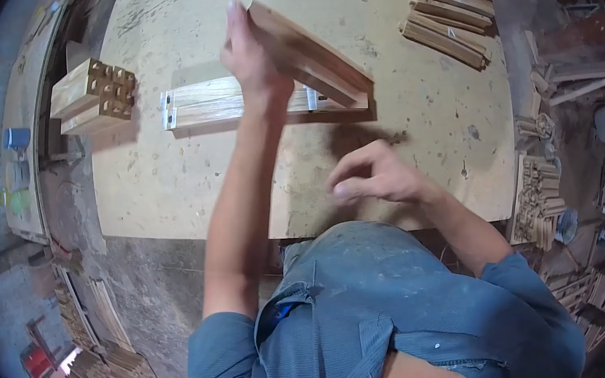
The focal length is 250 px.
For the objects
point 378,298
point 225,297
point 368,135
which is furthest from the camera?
point 368,135

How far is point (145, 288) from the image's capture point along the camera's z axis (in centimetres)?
157.1

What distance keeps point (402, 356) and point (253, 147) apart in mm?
271

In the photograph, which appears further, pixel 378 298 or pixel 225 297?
pixel 225 297

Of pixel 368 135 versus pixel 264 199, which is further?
pixel 368 135

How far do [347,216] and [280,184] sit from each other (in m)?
0.163

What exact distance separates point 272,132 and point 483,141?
1.695 feet

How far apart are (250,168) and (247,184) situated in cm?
1.9

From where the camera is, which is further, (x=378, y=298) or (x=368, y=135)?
(x=368, y=135)

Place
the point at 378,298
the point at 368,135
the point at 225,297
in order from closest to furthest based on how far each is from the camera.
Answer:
the point at 378,298
the point at 225,297
the point at 368,135

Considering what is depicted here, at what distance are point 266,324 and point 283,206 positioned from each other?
12.49 inches

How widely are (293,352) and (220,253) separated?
0.154 meters

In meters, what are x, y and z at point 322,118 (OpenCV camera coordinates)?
(0.041, -0.148, 0.501)

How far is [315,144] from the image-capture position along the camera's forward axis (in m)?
0.515

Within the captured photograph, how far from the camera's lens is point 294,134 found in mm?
515

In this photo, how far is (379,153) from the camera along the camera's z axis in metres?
0.299

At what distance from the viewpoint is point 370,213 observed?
530 mm

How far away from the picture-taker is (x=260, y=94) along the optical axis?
0.842ft

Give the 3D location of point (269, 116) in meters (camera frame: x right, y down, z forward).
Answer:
(-0.039, -0.082, 0.270)

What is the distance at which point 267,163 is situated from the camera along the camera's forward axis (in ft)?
0.994

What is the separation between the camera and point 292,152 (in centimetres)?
52.3

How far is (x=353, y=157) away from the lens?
314 mm

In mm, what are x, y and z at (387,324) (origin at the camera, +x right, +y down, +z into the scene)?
(80, 133, 204)
